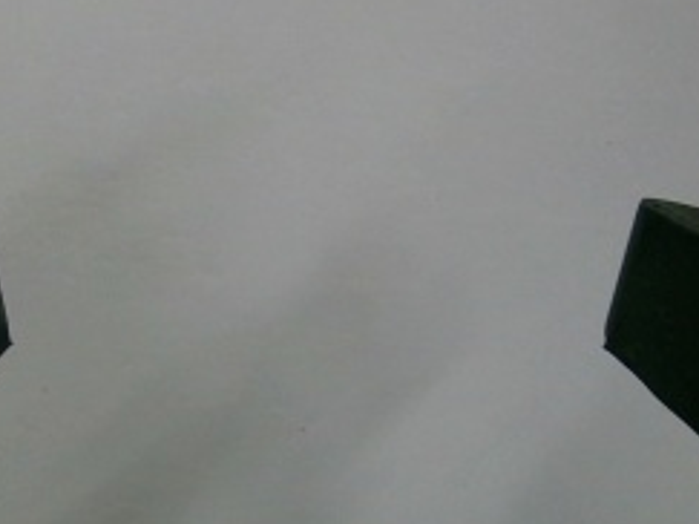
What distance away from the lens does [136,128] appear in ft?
0.614

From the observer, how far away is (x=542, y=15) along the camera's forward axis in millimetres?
246

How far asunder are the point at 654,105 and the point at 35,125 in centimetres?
20.8

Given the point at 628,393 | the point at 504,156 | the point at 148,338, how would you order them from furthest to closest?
the point at 504,156, the point at 628,393, the point at 148,338

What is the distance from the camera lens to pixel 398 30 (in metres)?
0.229

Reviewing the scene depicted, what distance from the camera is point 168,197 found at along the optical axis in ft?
0.584

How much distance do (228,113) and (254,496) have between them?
0.383ft

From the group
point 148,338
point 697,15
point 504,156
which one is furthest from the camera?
point 697,15

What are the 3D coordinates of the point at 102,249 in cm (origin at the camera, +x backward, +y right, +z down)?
(-16.6, -6.9, -0.4)

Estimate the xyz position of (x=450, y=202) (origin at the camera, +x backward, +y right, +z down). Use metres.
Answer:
(-0.197, 0.030, -0.018)

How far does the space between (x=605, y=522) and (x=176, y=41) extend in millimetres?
190

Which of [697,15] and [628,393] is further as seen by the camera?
[697,15]

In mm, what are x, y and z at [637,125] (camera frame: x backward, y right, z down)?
(-228, 97, -47)

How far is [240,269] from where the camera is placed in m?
0.172

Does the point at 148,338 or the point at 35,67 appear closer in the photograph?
the point at 148,338

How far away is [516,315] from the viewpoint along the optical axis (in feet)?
0.602

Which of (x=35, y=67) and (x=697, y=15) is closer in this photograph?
(x=35, y=67)

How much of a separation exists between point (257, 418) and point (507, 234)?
0.311 ft

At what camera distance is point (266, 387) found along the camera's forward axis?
6.21 inches

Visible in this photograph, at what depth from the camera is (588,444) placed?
0.556ft

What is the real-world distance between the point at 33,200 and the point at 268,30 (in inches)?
3.98

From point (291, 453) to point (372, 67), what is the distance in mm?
134

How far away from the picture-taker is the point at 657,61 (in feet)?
0.802
